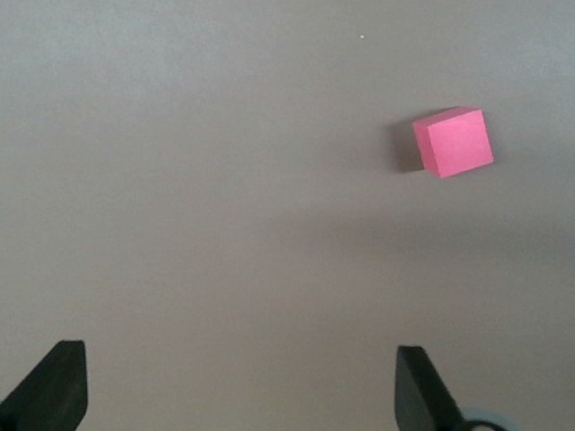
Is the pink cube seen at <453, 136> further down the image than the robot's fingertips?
no
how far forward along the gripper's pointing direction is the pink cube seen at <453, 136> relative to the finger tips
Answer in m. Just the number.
0.398
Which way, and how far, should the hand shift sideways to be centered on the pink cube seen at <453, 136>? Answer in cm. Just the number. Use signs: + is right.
+19.8
